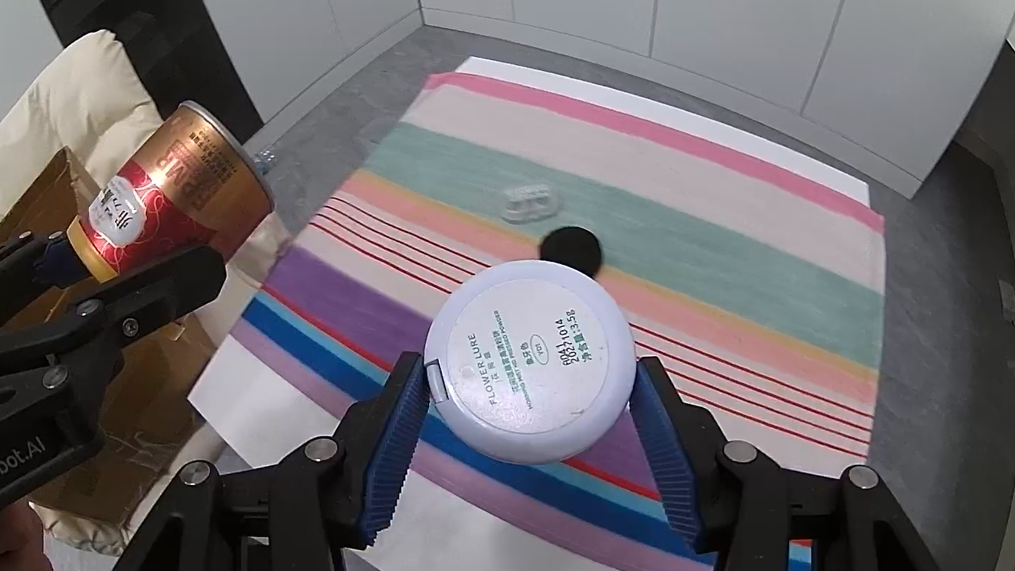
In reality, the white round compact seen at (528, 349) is 5.6 cm wide.
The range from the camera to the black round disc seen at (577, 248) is 37.8 cm.
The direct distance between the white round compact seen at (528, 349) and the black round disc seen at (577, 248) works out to 26.8 cm.
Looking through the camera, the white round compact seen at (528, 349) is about 11.4 cm away.
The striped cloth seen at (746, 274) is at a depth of 36.0 cm.
